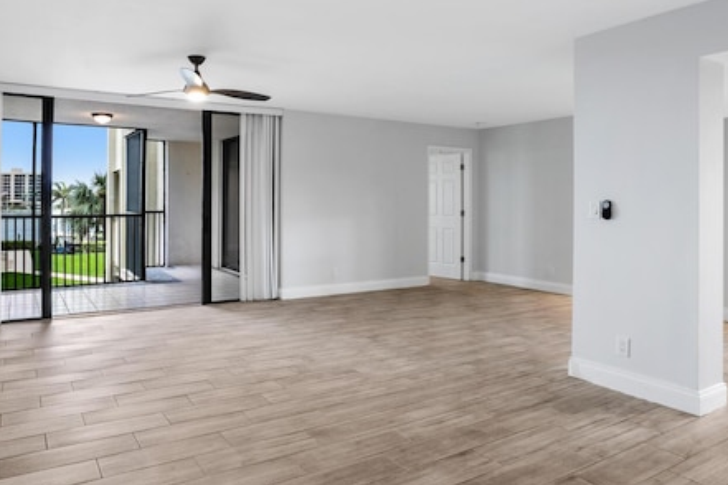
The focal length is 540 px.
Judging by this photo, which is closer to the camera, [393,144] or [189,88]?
[189,88]

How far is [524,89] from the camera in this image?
5.87 metres

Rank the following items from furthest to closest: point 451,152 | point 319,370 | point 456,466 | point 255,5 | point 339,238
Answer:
point 451,152, point 339,238, point 319,370, point 255,5, point 456,466

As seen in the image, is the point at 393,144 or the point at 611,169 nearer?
the point at 611,169

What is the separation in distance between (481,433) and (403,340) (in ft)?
6.64

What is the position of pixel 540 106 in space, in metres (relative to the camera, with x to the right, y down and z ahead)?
(2.21, -1.72, 6.86)

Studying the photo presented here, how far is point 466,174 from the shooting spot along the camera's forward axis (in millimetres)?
9065

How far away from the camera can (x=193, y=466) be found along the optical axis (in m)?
2.66

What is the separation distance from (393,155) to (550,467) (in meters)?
5.83

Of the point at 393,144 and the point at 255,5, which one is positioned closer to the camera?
the point at 255,5

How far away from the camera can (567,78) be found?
17.4 feet

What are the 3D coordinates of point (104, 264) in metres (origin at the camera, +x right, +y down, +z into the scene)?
(-4.26, 0.36, 8.67)

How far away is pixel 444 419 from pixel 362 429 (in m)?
0.51

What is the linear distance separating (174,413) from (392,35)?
9.85ft

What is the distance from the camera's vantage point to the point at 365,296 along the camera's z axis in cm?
746

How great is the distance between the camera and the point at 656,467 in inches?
110

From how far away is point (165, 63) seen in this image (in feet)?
15.2

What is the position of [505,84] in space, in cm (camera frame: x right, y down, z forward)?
(147, -164, 563)

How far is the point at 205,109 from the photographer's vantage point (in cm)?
650

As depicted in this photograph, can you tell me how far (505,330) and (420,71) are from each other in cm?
270

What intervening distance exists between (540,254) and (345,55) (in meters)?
4.95

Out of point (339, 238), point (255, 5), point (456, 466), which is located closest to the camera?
point (456, 466)

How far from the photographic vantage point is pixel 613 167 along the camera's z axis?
3.81 meters
